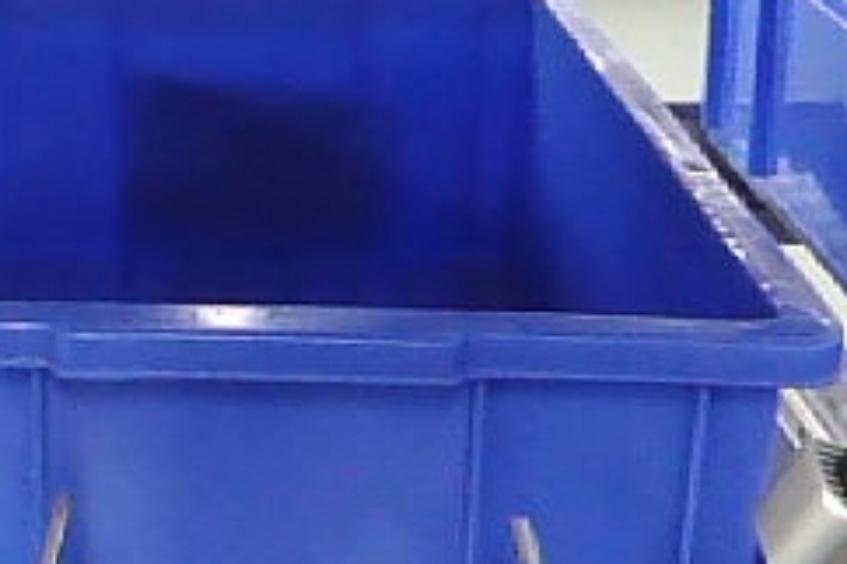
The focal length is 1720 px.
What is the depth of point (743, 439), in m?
0.54
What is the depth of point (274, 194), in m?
0.99
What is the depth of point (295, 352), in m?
0.51
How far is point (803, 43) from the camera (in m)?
1.01
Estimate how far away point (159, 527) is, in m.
0.55
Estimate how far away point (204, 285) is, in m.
0.98
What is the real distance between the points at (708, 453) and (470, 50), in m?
0.45
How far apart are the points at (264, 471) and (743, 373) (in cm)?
14.9
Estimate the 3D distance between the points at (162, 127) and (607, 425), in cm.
47.5
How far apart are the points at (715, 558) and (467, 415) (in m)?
0.10
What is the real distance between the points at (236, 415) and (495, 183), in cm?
46.9
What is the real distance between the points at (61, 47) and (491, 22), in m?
0.24
